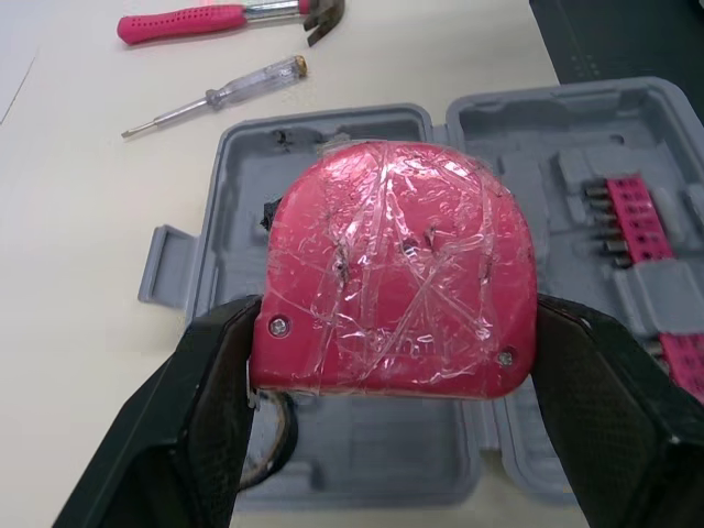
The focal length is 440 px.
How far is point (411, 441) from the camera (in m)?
0.171
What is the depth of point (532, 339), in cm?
8.9
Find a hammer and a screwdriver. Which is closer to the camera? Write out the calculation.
Hammer: pixel (143, 28), depth ≈ 33.8 cm
Screwdriver: pixel (282, 74), depth ≈ 29.3 cm
Compare the depths: 29.3 < 33.8
Closer to the camera: screwdriver
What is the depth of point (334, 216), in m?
0.091
